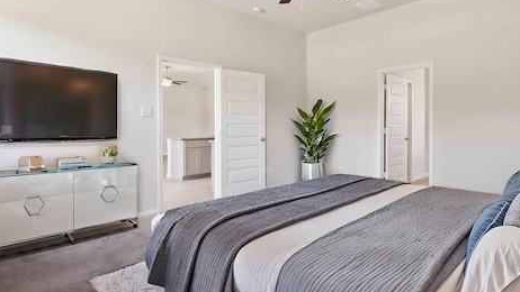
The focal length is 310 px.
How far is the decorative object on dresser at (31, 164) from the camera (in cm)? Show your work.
Endpoints: (18, 166), (44, 164)
Physical size ≈ 25.2 cm
Size in pixels = √((44 − 18)² + (166 − 164)²) = 26 px
Depth = focal length × physical size / size in pixels = 310 × 25.2 / 26 = 300.5 cm
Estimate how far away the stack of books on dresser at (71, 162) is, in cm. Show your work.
Endpoints: (56, 163), (86, 162)
Physical size ≈ 31.0 cm
Size in pixels = √((86 − 56)² + (163 − 162)²) = 30 px
Depth = focal length × physical size / size in pixels = 310 × 31.0 / 30 = 320.3 cm
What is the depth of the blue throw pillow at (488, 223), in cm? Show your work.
Endpoints: (519, 190), (465, 253)
Physical size ≈ 35.5 cm
Size in pixels = √((519 − 465)² + (253 − 190)²) = 83 px
Depth = focal length × physical size / size in pixels = 310 × 35.5 / 83 = 132.6 cm
